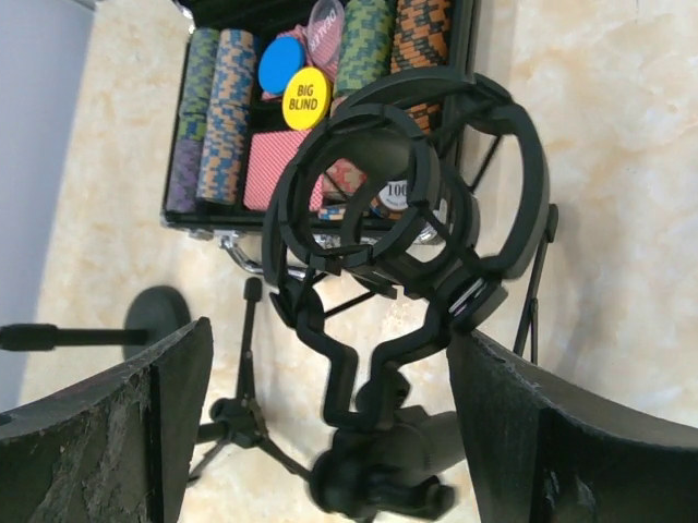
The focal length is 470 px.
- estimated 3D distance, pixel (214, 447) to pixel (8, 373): 0.531 m
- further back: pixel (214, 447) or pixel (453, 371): pixel (214, 447)
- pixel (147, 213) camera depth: 0.545 m
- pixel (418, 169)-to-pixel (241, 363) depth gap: 0.244 m
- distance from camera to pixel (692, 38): 0.254 m
